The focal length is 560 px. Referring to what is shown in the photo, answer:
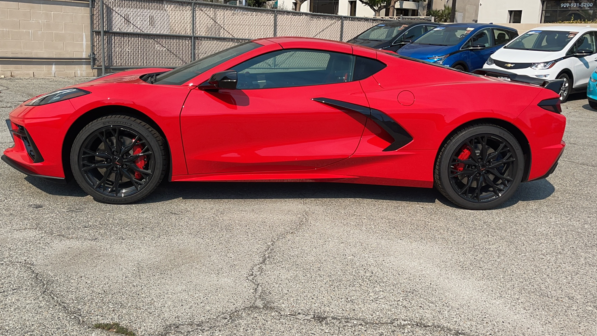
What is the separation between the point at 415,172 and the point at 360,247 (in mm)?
1084

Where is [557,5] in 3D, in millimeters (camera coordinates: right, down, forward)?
(19177, -12000, 41592)

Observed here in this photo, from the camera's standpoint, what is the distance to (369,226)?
4271 millimetres

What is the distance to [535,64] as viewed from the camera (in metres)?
11.2

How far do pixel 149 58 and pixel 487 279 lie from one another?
1303 cm

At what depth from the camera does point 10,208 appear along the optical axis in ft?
14.1

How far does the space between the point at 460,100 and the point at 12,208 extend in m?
3.62

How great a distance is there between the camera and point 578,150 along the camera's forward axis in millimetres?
7278

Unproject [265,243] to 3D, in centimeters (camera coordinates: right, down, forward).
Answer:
(-23, 52, 386)

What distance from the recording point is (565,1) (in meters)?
41.2

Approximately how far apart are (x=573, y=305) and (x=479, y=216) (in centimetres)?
147

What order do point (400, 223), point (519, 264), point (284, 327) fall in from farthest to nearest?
point (400, 223) → point (519, 264) → point (284, 327)

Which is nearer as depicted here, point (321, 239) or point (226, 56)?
point (321, 239)

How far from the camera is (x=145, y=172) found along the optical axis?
14.4ft

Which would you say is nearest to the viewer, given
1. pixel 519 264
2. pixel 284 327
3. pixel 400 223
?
pixel 284 327

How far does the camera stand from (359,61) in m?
4.65

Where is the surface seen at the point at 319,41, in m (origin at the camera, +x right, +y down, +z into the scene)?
(0.17, -1.06, 4.73)

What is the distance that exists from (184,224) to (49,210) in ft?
3.56

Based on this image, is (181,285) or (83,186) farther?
(83,186)

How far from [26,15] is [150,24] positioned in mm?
3027

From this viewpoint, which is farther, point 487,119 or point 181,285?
point 487,119

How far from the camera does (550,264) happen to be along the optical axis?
12.2 feet

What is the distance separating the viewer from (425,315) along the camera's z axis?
3.01 meters
